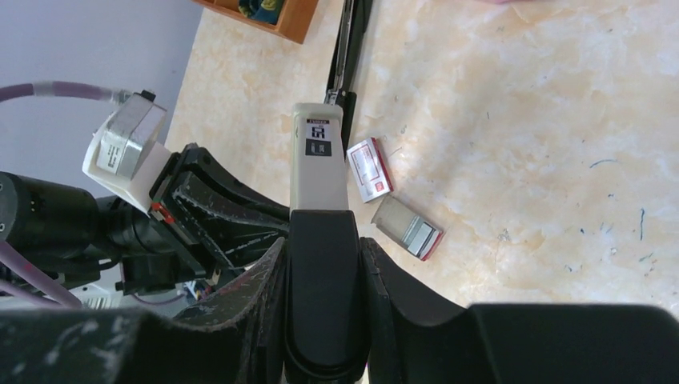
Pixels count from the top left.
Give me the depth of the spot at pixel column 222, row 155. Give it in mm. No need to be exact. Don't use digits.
six hundred five millimetres

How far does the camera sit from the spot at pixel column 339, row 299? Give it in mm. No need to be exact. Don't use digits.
one hundred five millimetres

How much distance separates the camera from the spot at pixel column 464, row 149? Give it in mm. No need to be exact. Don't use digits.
three hundred fifty-two millimetres

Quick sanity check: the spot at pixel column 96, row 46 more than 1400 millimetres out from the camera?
no

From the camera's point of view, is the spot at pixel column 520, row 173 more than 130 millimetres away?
yes

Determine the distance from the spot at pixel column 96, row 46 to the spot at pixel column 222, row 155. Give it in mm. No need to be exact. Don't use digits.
two hundred ninety-three millimetres

